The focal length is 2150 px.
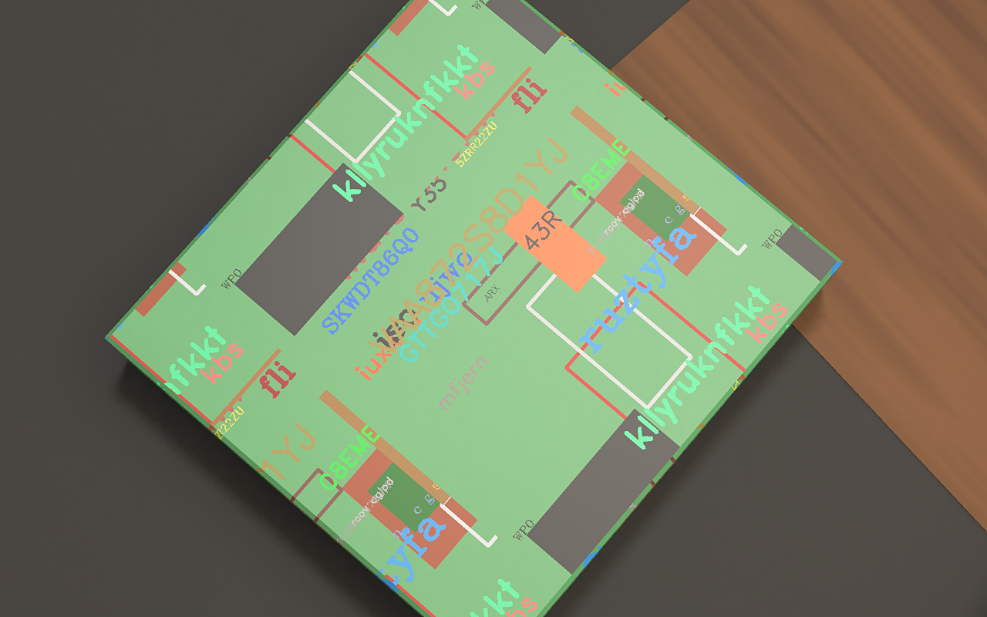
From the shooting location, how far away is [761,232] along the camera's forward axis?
1.205 ft

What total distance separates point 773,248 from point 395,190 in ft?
0.215

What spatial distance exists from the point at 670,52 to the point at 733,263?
5.2cm

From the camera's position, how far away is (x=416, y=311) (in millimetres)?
365

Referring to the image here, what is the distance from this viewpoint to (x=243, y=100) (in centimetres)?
39.7

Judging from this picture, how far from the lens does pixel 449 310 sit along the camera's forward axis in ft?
1.197

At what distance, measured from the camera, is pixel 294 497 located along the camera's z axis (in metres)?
0.359

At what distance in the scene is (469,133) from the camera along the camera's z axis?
0.370 meters

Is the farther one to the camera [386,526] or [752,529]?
[752,529]

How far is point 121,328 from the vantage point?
14.34 inches

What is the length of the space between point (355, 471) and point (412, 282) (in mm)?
34

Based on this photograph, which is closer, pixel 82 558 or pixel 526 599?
pixel 526 599

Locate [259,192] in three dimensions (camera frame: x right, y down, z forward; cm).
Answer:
(-4.0, -2.0, 36.8)

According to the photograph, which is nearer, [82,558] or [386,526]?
[386,526]

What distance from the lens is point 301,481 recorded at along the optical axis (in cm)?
35.9

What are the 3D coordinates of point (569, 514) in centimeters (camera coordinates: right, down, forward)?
(1.3, 3.4, 35.8)

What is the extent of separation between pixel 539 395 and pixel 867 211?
0.247 ft

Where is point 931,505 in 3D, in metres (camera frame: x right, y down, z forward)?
(0.078, 0.035, 0.383)

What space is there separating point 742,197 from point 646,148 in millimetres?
18

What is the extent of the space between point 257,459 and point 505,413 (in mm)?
42

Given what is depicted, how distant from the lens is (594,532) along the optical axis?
1.174ft
